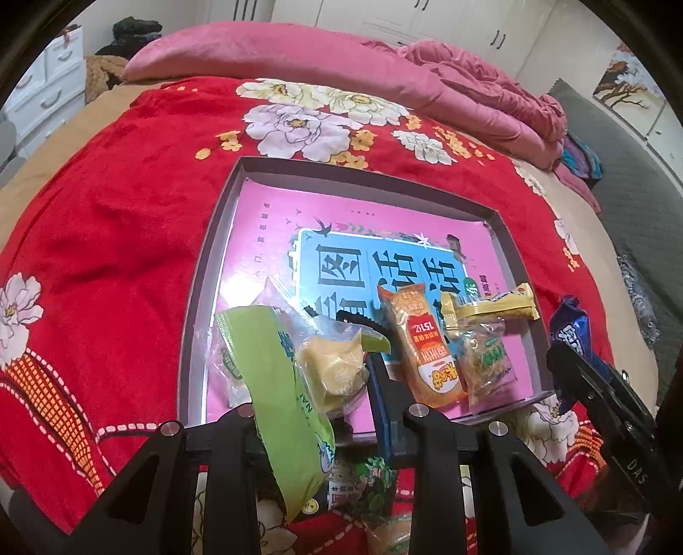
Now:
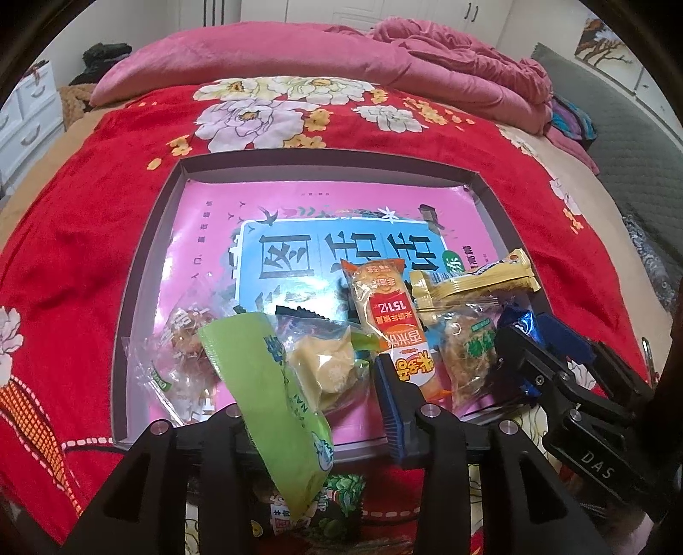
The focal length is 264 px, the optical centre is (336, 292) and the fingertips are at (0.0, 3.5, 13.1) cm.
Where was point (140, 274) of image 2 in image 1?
[205, 263]
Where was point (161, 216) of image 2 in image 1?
[223, 210]
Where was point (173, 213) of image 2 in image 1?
[233, 209]
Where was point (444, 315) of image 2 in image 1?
[464, 333]
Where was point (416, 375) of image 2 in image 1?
[446, 382]
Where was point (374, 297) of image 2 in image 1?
[410, 320]
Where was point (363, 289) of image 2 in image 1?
[402, 313]
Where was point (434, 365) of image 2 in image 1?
[457, 373]
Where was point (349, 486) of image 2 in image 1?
[387, 467]
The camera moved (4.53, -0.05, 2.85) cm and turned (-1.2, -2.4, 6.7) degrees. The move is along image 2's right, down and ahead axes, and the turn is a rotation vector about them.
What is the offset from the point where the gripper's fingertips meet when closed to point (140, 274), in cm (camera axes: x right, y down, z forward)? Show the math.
In image 1: (205, 263)
Lens distortion: too large to triangulate
Depth by eye ~ 13.9 cm
Right of the camera ~ -12.9 cm
Down from the camera ~ -1.2 cm
From the fingertips = (right, down, depth) - fingertips = (-12.9, -1.2, 13.9) - (0.0, 3.5, 13.1) = (-12.9, -4.7, 0.8) cm
Between the fingers? no
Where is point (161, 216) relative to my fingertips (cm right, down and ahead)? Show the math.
In image 1: (223, 210)
Lens distortion: too large to triangulate
Depth by eye ~ 16.4 cm
Right of the camera ~ -13.4 cm
Down from the camera ~ -5.8 cm
From the fingertips = (right, down, depth) - fingertips = (-13.4, -5.8, 16.4) - (0.0, 3.5, 13.1) = (-13.4, -9.3, 3.3) cm
Between the fingers? no
